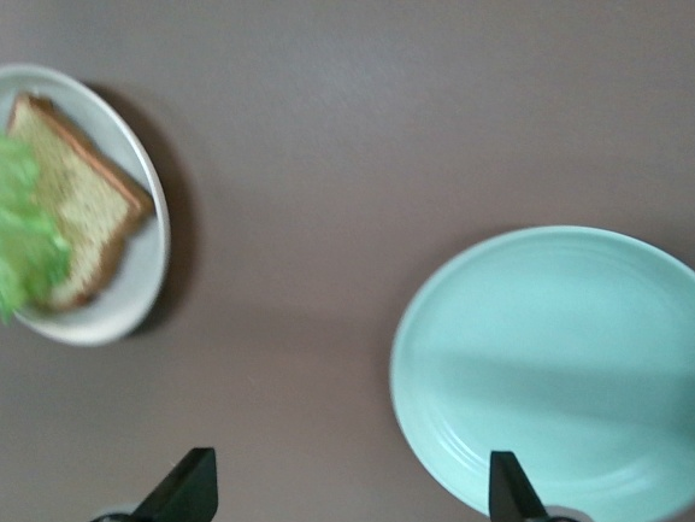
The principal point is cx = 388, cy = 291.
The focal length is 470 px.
Operator: Assuming camera axes x right, y down, z forward, what's the position vector of the lettuce leaf with respect to the gripper fingertips, in mm?
Robot: (-246, -92, 170)
